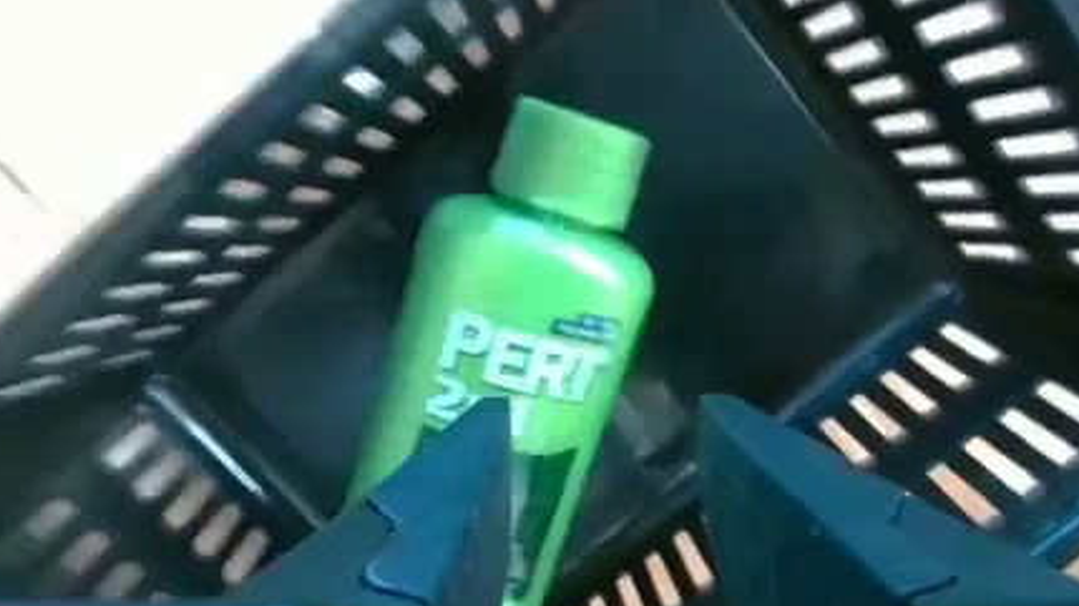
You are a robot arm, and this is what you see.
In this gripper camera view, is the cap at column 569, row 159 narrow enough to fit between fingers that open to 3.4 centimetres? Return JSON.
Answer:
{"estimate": true}
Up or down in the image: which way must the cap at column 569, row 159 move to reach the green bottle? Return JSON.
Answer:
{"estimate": "down"}
